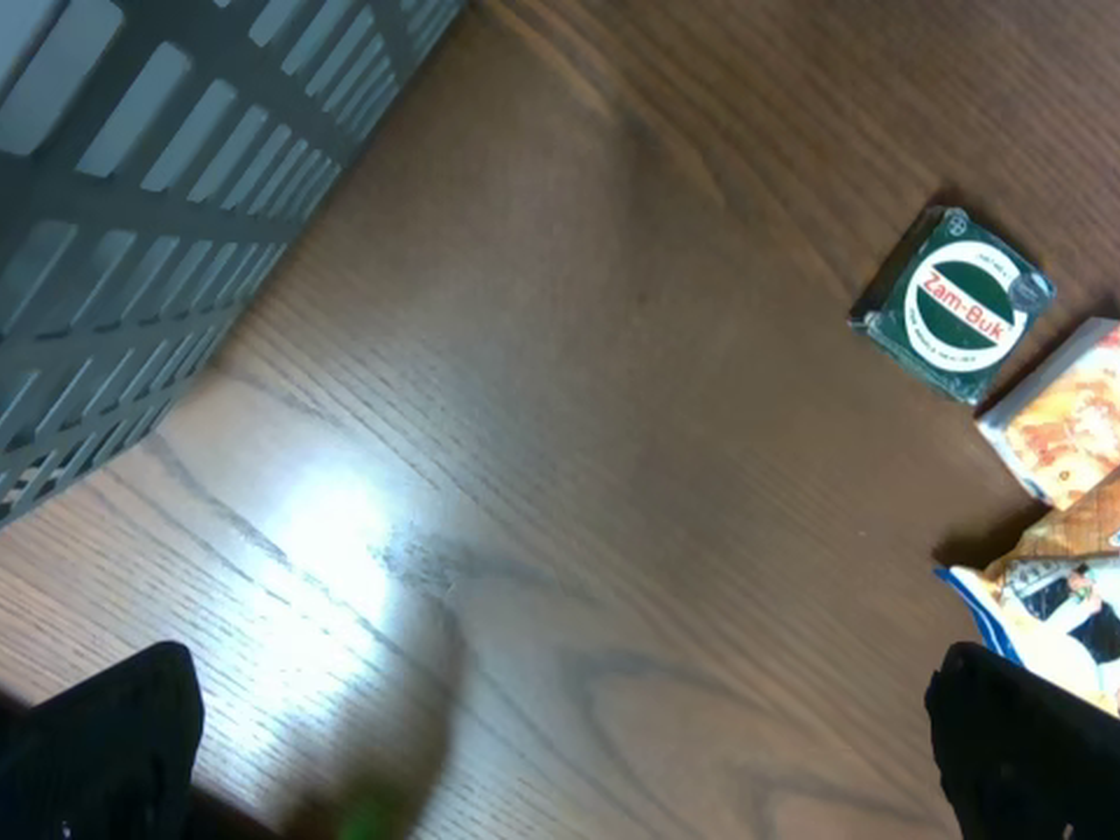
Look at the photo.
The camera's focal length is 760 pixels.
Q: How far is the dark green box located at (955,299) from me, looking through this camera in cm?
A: 32.7
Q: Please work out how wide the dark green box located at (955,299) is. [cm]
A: 6.5
